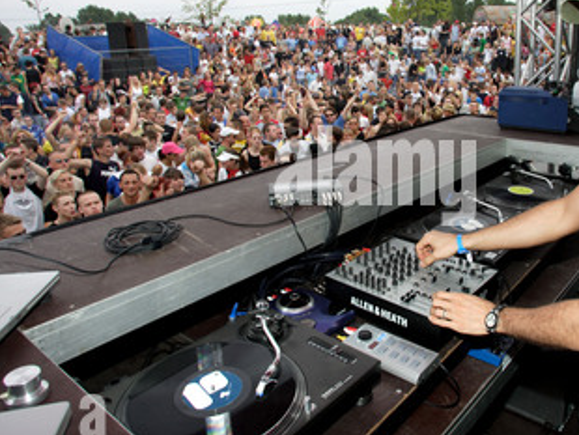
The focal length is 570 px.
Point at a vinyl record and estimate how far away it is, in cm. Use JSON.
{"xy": [213, 402], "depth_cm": 92.7}
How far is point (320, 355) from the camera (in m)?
1.027
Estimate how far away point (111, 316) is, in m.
0.995
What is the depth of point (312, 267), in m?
1.527
